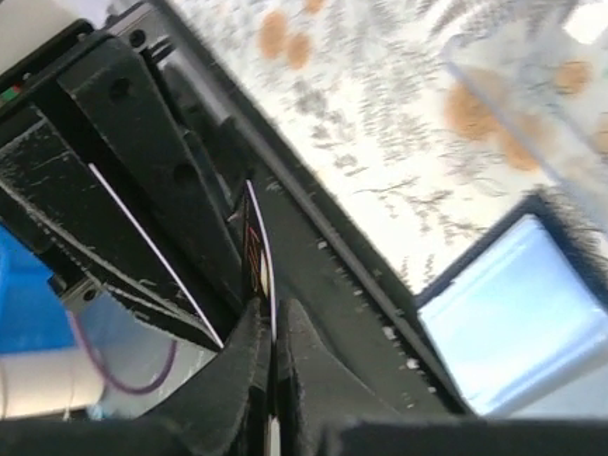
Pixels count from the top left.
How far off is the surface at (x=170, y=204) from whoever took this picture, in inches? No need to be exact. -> About 7 in.
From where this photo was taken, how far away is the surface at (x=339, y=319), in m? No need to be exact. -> Close to 0.44 m.
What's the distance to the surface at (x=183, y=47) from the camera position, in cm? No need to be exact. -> 62 cm.
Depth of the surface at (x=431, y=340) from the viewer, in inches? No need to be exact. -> 14 in.
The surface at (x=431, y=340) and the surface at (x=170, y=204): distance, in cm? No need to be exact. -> Roughly 23 cm.
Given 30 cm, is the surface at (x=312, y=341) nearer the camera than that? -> yep
